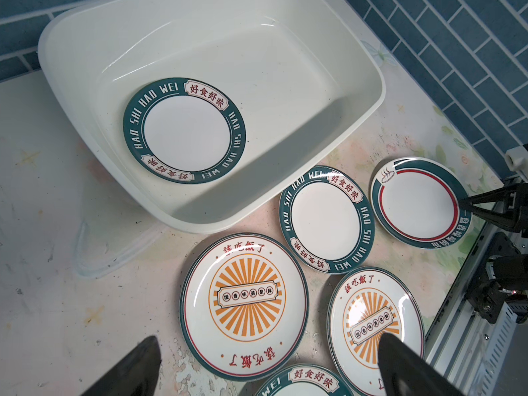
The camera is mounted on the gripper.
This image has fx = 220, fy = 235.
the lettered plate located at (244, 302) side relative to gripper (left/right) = Left
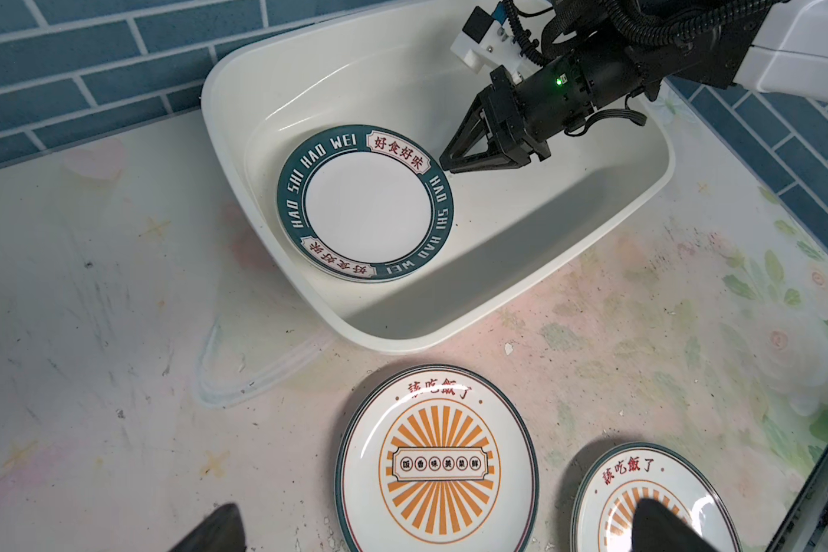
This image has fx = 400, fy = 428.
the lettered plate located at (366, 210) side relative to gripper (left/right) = Left
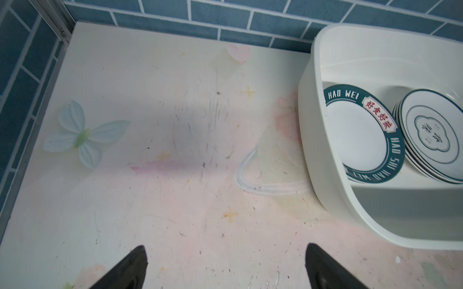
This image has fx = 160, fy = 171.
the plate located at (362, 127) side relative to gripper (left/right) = Right
